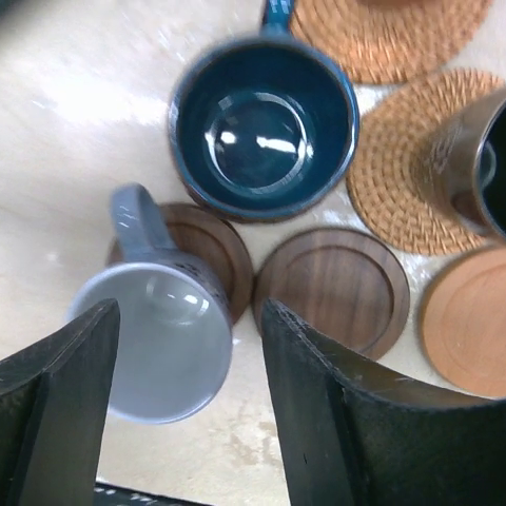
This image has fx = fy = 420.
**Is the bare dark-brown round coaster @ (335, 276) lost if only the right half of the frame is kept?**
No

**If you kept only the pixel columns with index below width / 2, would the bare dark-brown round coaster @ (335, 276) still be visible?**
No

